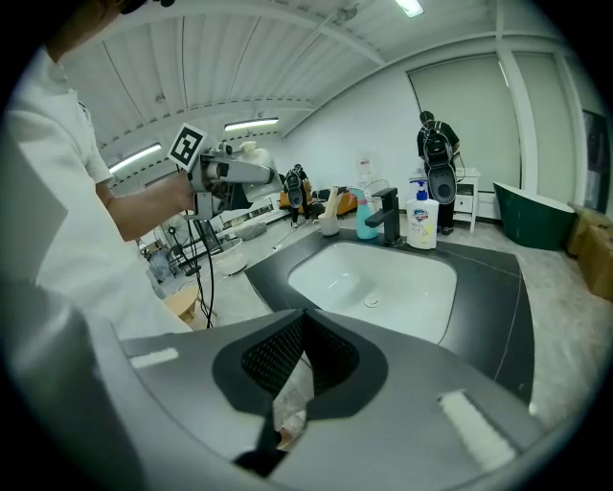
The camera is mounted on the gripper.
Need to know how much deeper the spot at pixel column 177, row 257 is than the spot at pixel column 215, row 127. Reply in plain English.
Estimated 50 cm.
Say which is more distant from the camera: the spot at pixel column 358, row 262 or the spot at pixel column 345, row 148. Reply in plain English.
I'd go with the spot at pixel column 345, row 148.
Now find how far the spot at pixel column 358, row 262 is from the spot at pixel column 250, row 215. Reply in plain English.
Looks like 476 cm.
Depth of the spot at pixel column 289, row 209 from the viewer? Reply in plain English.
I'd estimate 478 cm.
